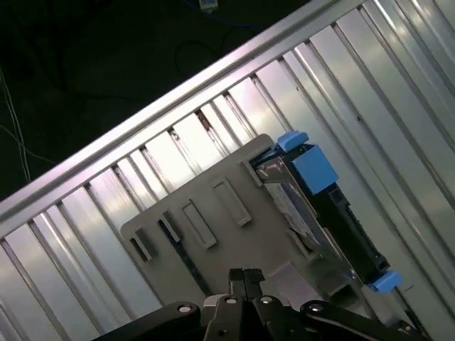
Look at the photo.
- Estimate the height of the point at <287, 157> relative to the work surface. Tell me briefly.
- Measured up from the work surface, the point at <287, 157> is at 0.155 metres.
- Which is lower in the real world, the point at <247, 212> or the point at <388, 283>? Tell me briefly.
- Of the point at <247, 212> and the point at <388, 283>, the point at <247, 212> is lower.
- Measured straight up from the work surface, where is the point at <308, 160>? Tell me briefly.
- Measured up from the work surface, the point at <308, 160> is at 0.159 metres.
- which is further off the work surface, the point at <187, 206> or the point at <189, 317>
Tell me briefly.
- The one that's higher is the point at <189, 317>.
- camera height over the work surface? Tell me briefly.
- The lens's height over the work surface is 0.338 metres.
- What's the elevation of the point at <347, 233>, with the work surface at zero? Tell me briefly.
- Relative to the work surface, the height of the point at <347, 233> is 0.155 metres.
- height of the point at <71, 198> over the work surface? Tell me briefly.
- Measured up from the work surface, the point at <71, 198> is at 0.000 metres.
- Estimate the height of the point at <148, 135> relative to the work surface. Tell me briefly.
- Relative to the work surface, the height of the point at <148, 135> is 0.000 metres.
